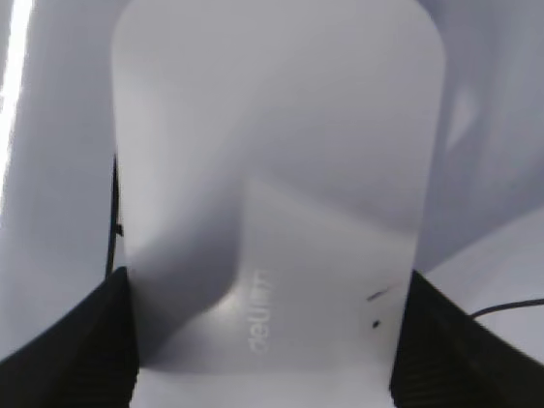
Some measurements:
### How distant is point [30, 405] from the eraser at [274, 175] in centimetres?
5.0 cm.

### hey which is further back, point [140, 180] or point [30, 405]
Point [140, 180].

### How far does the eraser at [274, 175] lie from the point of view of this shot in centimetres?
8.3 cm.

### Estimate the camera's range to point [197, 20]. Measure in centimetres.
7.4 cm.

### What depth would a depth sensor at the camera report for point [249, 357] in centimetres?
10.5 cm.

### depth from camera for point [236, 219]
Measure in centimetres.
8.7 cm.

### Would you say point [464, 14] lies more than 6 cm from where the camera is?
Yes.

